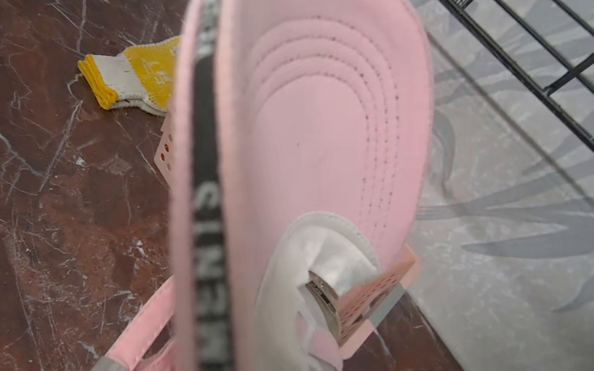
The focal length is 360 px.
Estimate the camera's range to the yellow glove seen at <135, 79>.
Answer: 0.45 m
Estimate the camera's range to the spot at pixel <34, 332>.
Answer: 0.25 m
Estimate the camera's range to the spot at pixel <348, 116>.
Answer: 0.13 m
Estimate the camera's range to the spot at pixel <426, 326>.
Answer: 0.55 m
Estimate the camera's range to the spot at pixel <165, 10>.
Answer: 0.62 m
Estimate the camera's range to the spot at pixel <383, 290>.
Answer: 0.43 m
